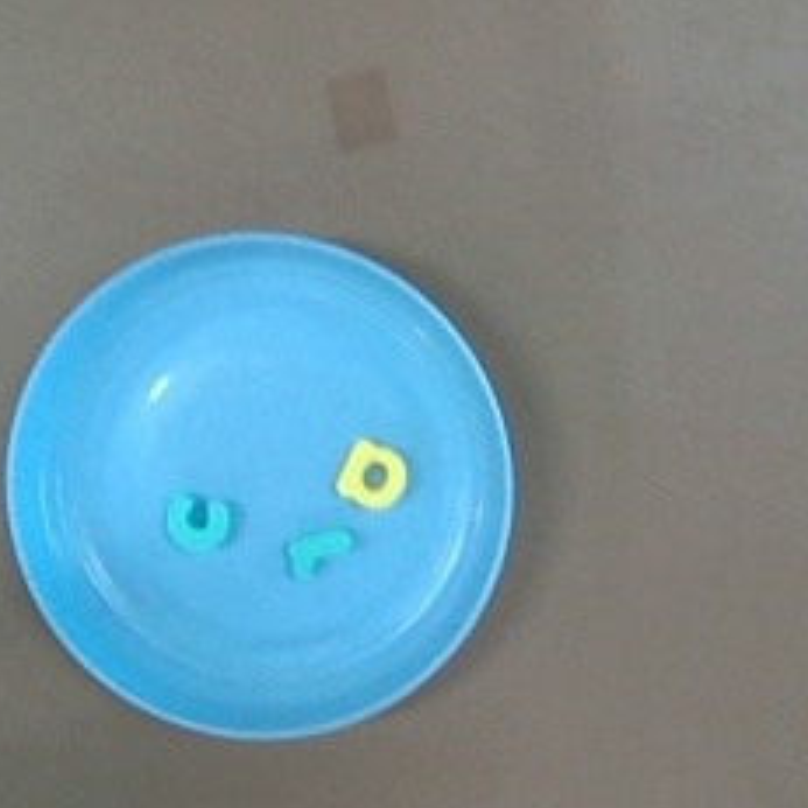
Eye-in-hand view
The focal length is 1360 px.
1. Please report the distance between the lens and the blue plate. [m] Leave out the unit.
0.548
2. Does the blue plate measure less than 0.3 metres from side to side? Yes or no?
Yes
